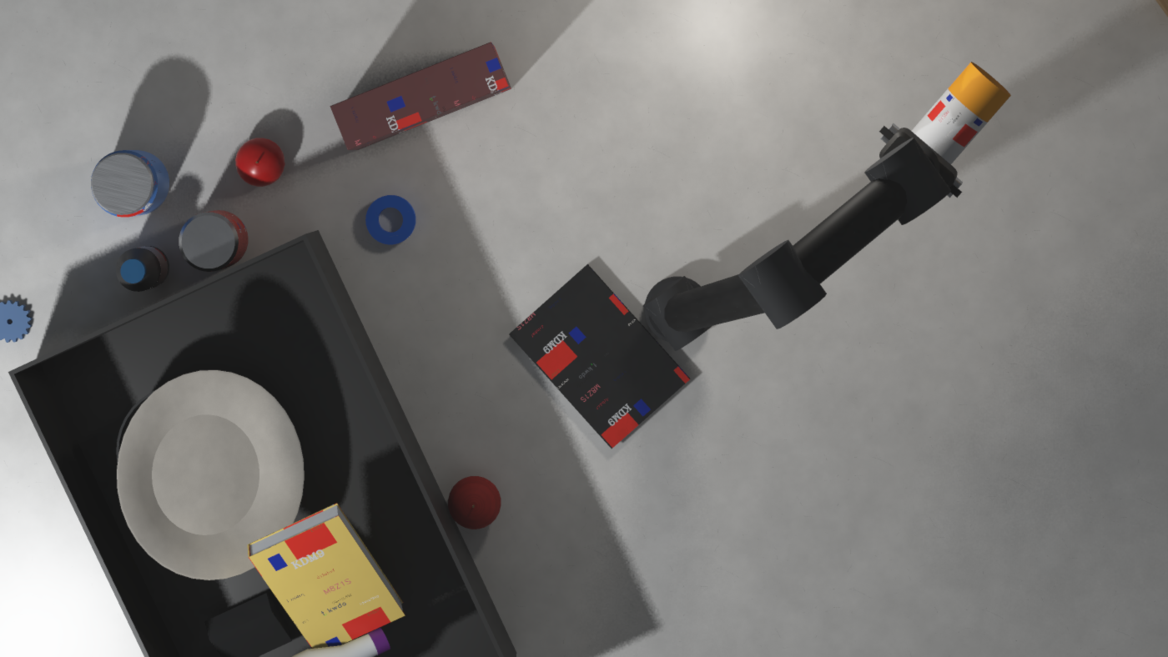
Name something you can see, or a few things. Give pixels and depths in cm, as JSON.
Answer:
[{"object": "book", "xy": [599, 356], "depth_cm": 354.8}]

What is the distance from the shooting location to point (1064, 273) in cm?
355.7

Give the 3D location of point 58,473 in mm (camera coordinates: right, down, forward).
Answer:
(-641, 178, 3400)

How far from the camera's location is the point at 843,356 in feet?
11.689

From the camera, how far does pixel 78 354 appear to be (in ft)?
11.673

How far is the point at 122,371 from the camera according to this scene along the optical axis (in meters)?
3.559

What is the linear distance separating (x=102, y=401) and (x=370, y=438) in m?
0.346

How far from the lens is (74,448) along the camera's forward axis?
11.580 feet

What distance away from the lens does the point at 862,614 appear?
3.584 m

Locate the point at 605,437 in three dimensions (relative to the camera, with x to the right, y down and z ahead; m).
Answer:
(0.027, 0.139, 3.554)

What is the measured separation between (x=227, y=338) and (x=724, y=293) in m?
0.778

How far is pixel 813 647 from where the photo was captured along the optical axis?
3.587 metres

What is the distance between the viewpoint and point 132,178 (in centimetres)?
342.3

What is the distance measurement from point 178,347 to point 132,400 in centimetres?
9.1

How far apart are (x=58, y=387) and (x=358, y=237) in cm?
42.9
